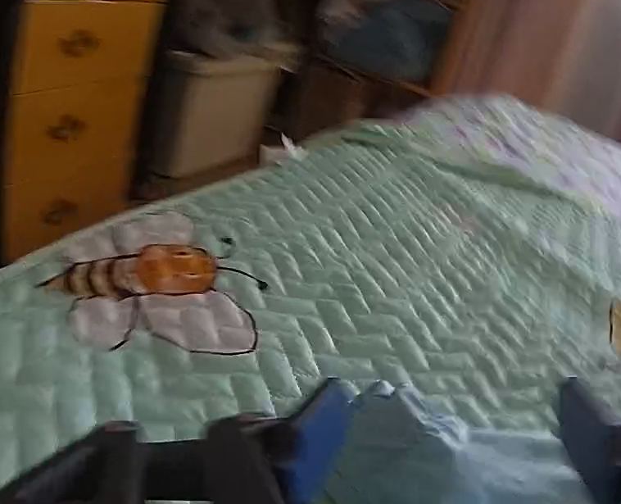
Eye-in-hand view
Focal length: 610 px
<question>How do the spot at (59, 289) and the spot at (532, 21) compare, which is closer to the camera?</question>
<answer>The spot at (59, 289)</answer>
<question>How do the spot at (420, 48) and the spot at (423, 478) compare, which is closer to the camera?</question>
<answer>The spot at (423, 478)</answer>
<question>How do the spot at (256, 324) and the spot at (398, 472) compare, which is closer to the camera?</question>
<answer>The spot at (398, 472)</answer>
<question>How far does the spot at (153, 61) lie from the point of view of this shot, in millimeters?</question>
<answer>About 1217 mm</answer>
